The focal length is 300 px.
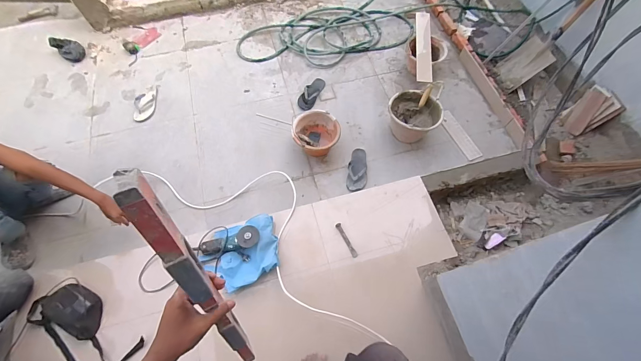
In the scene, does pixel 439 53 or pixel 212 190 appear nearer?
pixel 212 190

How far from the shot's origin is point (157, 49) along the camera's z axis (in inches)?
78.70

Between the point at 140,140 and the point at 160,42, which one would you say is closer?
the point at 140,140

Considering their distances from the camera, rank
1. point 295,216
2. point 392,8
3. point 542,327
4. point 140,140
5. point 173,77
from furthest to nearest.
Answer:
1. point 392,8
2. point 173,77
3. point 140,140
4. point 295,216
5. point 542,327

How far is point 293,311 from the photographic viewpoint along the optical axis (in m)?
1.205

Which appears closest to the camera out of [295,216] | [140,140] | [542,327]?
[542,327]

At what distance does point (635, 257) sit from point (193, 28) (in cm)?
246.7

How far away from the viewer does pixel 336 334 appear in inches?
46.46

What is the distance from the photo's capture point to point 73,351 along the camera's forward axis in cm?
115.7

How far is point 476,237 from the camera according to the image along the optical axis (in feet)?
4.898

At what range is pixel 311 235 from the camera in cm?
137.5

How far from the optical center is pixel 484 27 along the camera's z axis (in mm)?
2062

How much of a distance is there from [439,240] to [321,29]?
160.3 centimetres

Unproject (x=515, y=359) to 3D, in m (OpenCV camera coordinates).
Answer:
(0.503, 0.461, 0.764)

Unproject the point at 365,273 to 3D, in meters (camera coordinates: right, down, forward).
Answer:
(0.199, 0.410, 1.299)

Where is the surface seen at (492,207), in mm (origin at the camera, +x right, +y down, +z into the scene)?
(888, 142, 1530)

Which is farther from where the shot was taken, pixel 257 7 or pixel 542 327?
pixel 257 7

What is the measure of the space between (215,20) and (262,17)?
34.0 cm

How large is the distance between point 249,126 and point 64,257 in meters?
1.098

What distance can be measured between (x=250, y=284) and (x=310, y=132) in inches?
34.04

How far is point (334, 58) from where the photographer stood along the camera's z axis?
1.951 meters

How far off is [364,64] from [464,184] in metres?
1.002

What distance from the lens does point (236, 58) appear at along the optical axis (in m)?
1.948
